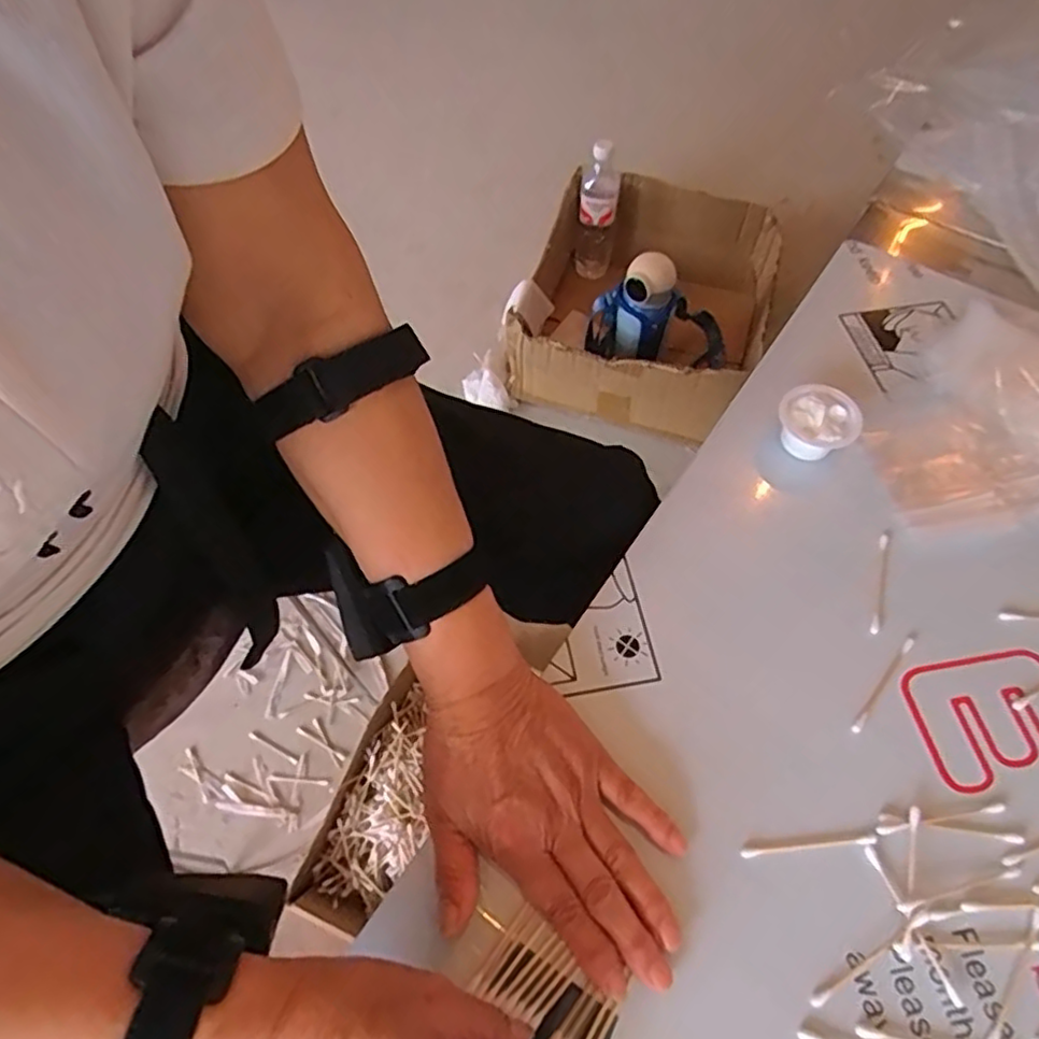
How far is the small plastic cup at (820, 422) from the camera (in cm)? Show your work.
Opposite edges: (778, 421), (863, 421)
Actual size ≈ 5.9 cm
Size in pixels = 863 - 778 = 85 px
Focal length ≈ 680 px
Depth = focal length · actual size / size in pixels = 680 · 5.9 / 85 = 47.2 cm
